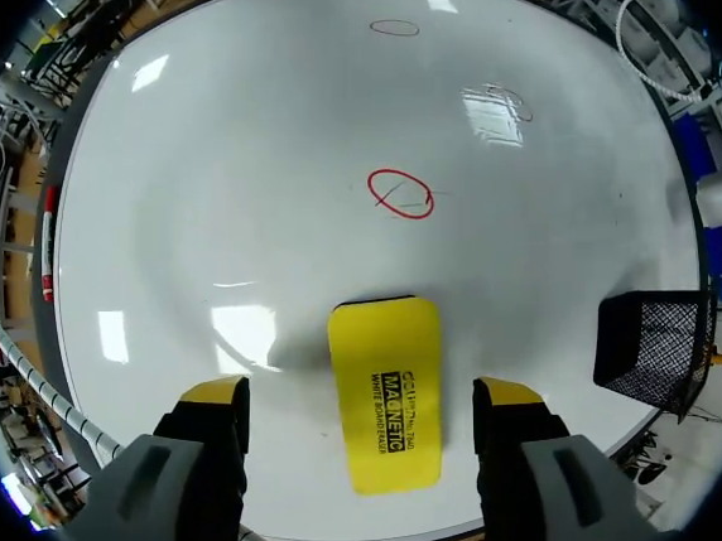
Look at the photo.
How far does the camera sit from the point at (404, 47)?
15.1 cm

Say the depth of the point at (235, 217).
14.1 cm

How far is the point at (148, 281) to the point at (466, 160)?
22.2 cm

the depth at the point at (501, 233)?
14.3 cm

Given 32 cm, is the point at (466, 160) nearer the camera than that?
yes

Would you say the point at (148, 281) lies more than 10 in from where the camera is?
no

